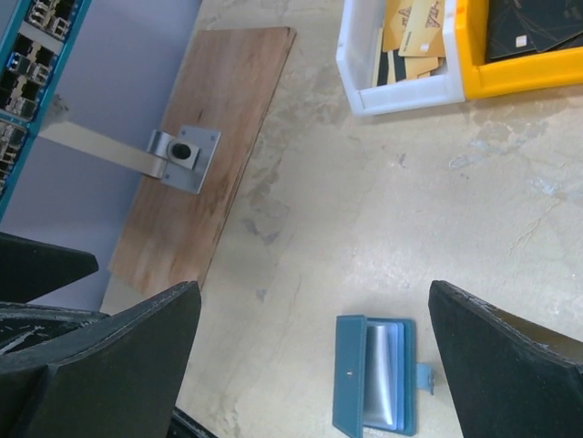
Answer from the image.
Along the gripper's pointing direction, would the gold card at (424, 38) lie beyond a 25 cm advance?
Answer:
yes
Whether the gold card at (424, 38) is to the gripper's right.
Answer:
yes
